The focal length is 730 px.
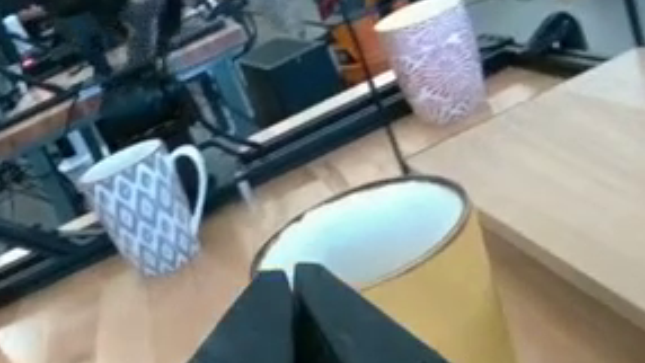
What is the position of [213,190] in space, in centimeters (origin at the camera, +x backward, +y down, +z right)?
(-77.4, 1.0, -11.7)

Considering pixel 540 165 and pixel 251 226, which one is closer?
pixel 540 165

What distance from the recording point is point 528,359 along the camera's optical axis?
377 mm

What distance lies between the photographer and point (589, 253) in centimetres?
36.6

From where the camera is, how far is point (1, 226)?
74.9 centimetres

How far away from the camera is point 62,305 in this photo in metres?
0.68

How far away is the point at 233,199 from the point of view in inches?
30.33

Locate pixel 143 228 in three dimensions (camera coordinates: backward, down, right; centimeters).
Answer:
(-63.9, 4.2, -16.0)

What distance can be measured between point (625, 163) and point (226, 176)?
1.498 ft

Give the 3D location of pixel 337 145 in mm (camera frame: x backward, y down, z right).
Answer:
(-812, -39, 13)

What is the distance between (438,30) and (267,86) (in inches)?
76.54

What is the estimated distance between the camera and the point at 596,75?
57.1cm

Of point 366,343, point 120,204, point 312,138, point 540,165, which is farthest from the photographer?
point 312,138

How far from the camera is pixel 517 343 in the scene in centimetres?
39.1

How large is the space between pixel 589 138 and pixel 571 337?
0.14 meters

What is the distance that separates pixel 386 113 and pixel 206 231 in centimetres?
24.0

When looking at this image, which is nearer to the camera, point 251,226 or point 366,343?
point 366,343

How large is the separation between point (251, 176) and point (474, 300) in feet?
1.75

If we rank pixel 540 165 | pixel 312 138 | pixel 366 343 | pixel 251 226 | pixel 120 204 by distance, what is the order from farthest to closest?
pixel 312 138
pixel 251 226
pixel 120 204
pixel 540 165
pixel 366 343

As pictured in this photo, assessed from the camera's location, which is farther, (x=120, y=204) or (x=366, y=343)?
(x=120, y=204)

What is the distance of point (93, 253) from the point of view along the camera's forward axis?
768mm

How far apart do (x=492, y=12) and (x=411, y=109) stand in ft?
11.54

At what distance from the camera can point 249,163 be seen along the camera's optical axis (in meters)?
0.83
